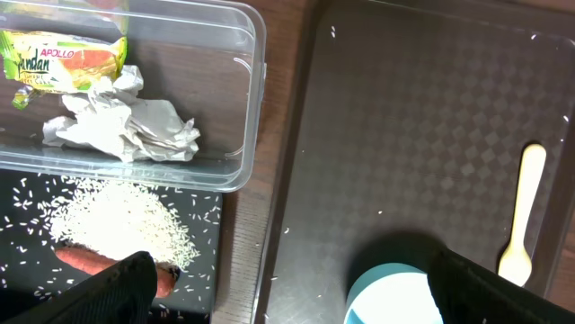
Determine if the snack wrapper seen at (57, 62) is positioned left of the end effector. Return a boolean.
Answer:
true
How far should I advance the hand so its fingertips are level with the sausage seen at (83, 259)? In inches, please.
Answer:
6.3 inches ahead.
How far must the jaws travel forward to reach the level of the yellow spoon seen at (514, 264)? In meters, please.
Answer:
I'd say 0.158 meters.
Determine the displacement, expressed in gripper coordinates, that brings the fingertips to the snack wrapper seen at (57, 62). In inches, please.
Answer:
It's 8.8 inches to the left, 1.4 inches up and 8.6 inches forward.
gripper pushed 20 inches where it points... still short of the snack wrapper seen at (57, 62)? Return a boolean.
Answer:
false
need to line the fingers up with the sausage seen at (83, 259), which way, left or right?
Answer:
Left!
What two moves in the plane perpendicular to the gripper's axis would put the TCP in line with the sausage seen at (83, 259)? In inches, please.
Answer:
The in-plane displacement from the gripper axis to the sausage seen at (83, 259) amounts to 8.7 inches to the left and 6.2 inches down.
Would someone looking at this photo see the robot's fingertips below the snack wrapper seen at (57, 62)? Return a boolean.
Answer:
True.
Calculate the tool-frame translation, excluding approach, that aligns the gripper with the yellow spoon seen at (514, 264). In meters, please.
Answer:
Aligning the claw with the yellow spoon seen at (514, 264) in the end effector's frame takes 0.239 meters to the right and 0.159 meters down.
